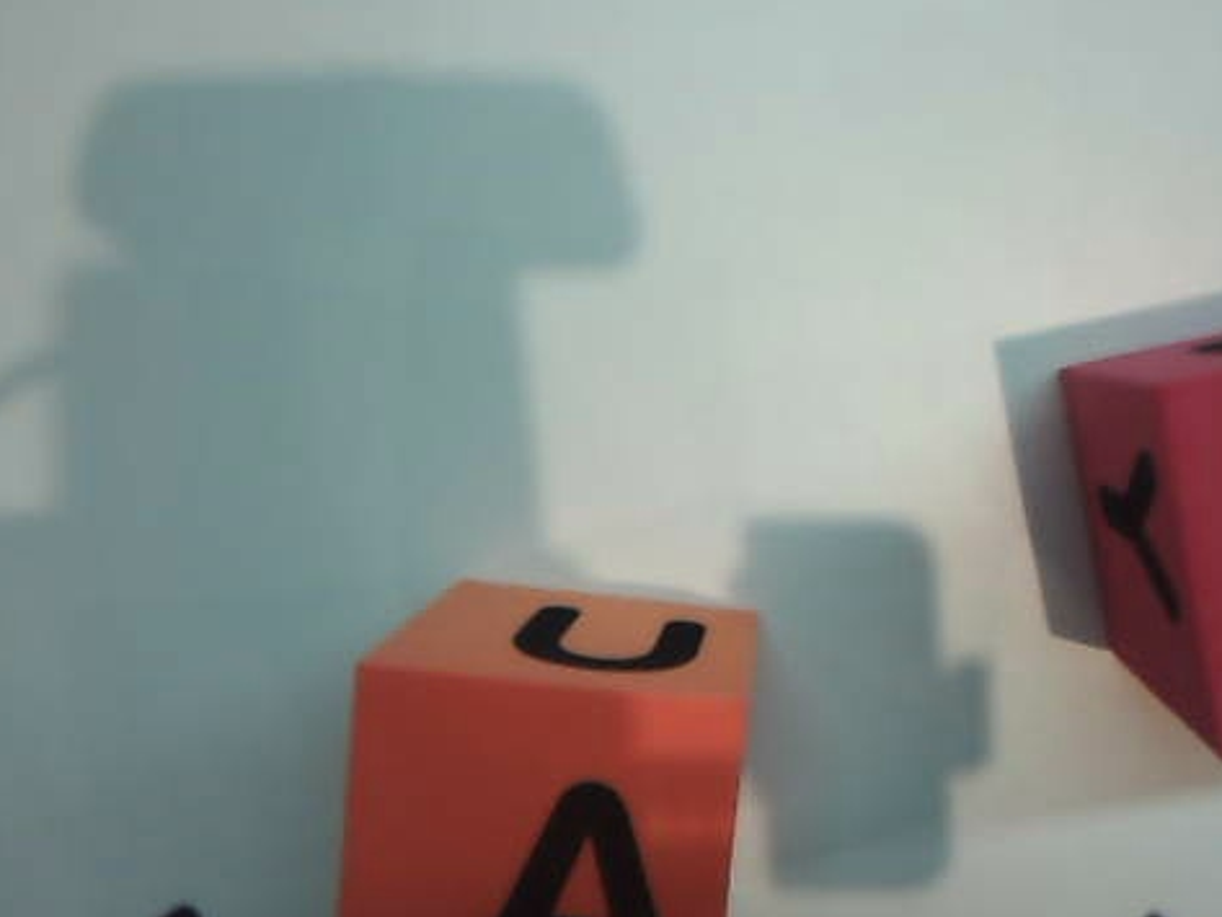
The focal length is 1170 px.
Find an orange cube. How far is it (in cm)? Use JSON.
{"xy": [546, 755], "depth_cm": 15.3}
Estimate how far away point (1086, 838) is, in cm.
20.6
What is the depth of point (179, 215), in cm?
19.6
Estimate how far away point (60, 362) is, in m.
0.20
